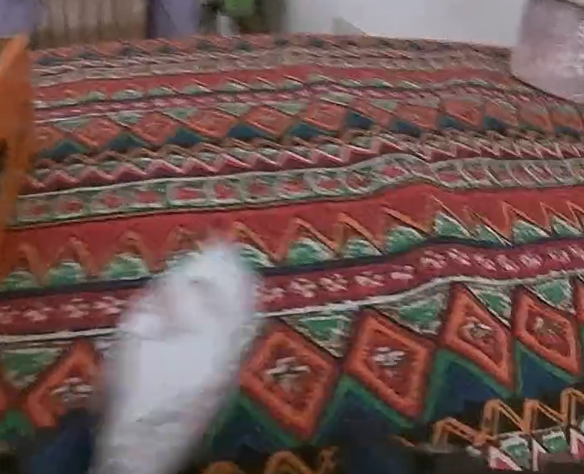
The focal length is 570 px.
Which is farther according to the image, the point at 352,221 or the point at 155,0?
the point at 155,0

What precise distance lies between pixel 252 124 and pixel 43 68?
0.228 metres

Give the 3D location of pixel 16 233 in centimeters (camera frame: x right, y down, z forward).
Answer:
(-12.6, -0.3, 24.2)

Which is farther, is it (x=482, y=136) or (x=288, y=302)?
(x=482, y=136)

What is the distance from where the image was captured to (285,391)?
0.587ft

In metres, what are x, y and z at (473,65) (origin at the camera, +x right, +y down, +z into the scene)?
(0.179, -0.168, 0.524)

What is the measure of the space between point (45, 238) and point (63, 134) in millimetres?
119

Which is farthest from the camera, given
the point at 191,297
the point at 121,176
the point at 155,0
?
the point at 155,0

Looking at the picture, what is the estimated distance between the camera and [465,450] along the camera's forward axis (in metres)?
0.161

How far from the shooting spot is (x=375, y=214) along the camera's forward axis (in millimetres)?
273

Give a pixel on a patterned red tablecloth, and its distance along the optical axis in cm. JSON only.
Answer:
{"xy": [447, 272], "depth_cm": 23.4}

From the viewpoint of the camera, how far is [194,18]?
1033mm

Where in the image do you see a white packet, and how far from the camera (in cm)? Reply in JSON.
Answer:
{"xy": [174, 372], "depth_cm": 11.2}

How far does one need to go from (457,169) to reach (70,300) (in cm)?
22.2

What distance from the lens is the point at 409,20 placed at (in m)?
1.046

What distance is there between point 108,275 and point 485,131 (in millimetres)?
273

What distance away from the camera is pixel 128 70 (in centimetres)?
44.3

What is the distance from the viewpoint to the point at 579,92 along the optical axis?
46.5 centimetres

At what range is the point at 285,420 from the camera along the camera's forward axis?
6.65 inches
